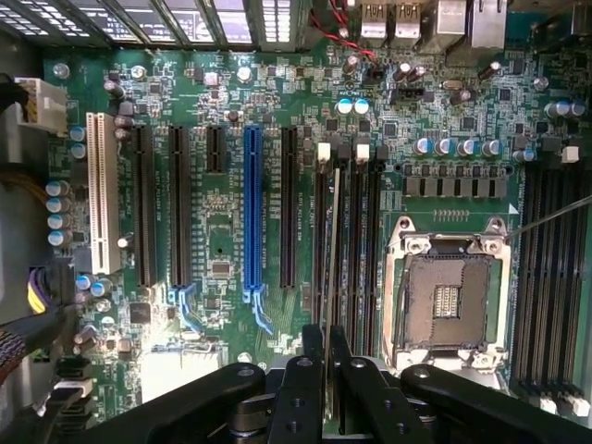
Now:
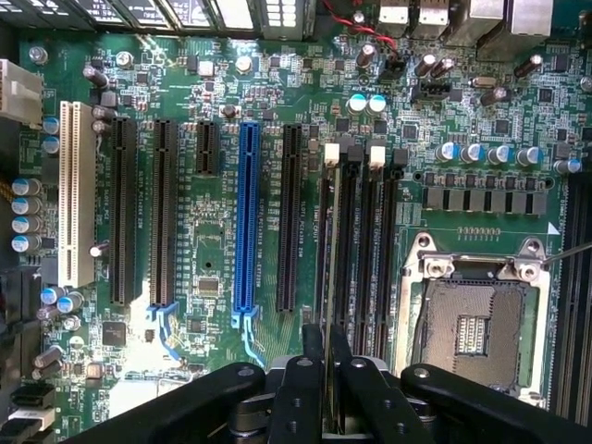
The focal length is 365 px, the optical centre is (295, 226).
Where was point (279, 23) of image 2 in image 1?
[275, 38]
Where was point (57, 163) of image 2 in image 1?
[86, 167]
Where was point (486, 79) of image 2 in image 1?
[454, 82]
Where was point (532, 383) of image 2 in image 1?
[497, 339]
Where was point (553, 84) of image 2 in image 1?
[511, 85]
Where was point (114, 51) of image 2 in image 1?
[128, 65]
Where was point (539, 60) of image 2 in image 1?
[498, 66]
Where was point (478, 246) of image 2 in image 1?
[450, 226]
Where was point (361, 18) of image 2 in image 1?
[345, 33]
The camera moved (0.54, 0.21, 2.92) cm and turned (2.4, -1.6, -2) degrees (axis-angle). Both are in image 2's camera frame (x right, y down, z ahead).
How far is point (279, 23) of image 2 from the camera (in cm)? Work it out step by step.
Same point in image 1: (275, 38)
Lens distortion: small
Corrected for the turn = (275, 38) rotated by (-2.4, 1.6, 2) degrees = (292, 57)
Parallax in y = 57 - 23 = 34 px
Pixels from centre = 57 - 226 = -169 px
Depth = (focal length * move down - pixels from centre * move ahead) / parallax = (365 * 0.21 - (-169) * 2.92) / 34 = (76.65 - (-493.48)) / 34 = 570.13 / 34 = 16.8 cm
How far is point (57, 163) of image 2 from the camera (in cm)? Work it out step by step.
Same point in image 1: (86, 167)
Lens distortion: small
Corrected for the turn = (86, 167) rotated by (-2.4, 1.6, 2) degrees = (102, 176)
Parallax in x = 102 - 57 = 45 px
Pixels from centre = 102 - 295 = -193 px
Depth = (focal length * move right - pixels from centre * move ahead) / parallax = (365 * 0.54 - (-193) * 2.92) / 45 = (197.1 - (-563.56)) / 45 = 760.66 / 45 = 16.9 cm
